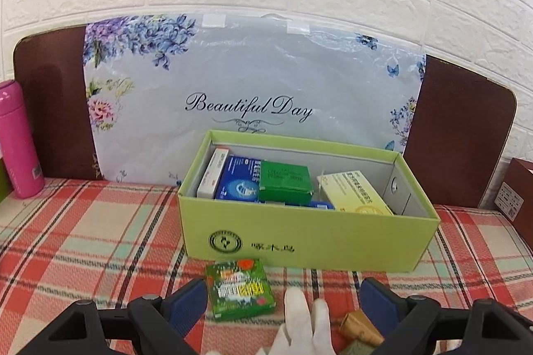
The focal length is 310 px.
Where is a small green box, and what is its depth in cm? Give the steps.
Location: (283, 182)
Edges: (259, 180), (312, 185)
Apparent size = √((312 − 259)² + (185 − 180)²) = 53 px
Actual size ≈ 5.9 cm
Distance from the camera = focal length × actual size ÷ apparent size = 310 × 5.9 ÷ 53 = 34.5 cm
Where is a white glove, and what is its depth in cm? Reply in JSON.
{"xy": [302, 342], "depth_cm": 24.1}
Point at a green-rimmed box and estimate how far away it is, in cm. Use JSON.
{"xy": [288, 236], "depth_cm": 31.1}
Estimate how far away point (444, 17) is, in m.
0.340
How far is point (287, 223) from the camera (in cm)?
30.0
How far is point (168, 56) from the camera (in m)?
0.342
